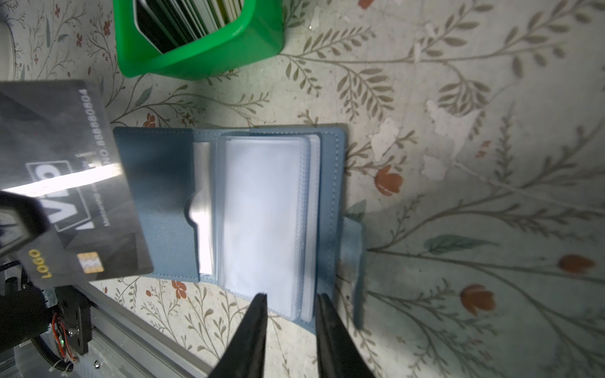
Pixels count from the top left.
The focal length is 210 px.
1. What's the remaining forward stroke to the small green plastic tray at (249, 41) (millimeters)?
57
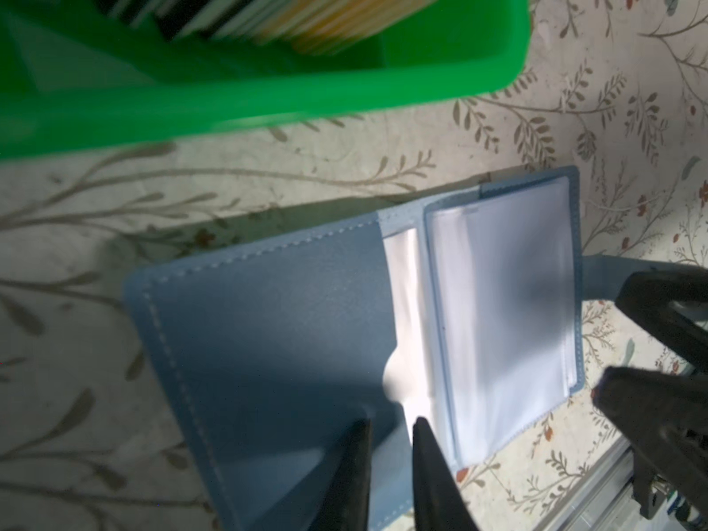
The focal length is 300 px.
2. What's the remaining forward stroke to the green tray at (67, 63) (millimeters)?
5
